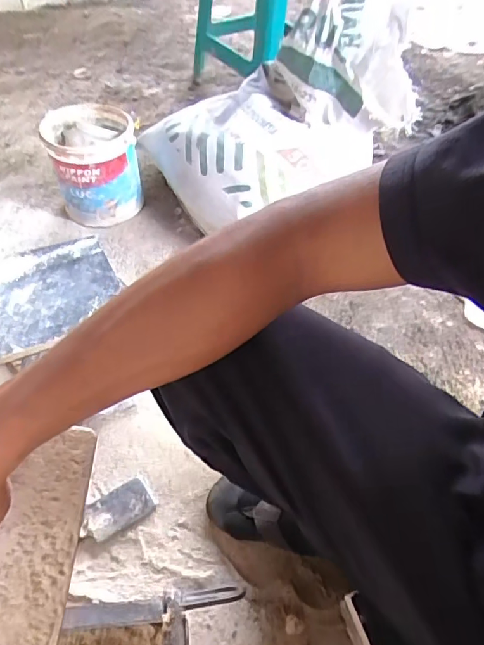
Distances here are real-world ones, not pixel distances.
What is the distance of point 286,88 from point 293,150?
0.17 m

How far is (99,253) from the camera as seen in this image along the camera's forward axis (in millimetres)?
915

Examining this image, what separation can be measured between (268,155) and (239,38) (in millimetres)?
984

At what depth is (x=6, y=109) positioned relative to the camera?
1223mm

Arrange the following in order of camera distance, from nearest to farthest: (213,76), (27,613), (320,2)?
(27,613), (320,2), (213,76)

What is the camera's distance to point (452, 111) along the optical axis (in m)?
1.51

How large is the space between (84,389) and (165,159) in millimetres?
781

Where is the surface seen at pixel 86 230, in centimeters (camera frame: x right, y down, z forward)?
(-32.7, -19.3, 98.8)

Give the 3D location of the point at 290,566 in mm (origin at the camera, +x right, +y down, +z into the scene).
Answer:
(67, 334, 641)

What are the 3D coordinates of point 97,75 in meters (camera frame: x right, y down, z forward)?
(-0.418, -0.714, 1.349)

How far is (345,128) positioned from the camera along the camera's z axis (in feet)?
3.31

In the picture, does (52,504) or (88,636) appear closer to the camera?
(52,504)

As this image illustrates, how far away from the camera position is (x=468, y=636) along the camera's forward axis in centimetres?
28.8

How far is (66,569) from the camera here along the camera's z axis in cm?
40.2

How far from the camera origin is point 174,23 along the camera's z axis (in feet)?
5.34

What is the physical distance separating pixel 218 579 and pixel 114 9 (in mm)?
1756

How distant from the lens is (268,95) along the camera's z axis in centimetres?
97.0

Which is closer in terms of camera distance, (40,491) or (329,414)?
(329,414)

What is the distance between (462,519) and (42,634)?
34.6cm

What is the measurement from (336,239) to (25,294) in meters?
0.71

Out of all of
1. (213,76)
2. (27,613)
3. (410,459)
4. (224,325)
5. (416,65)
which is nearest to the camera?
(224,325)

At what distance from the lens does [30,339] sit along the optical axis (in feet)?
2.55

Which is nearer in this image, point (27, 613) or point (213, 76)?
point (27, 613)
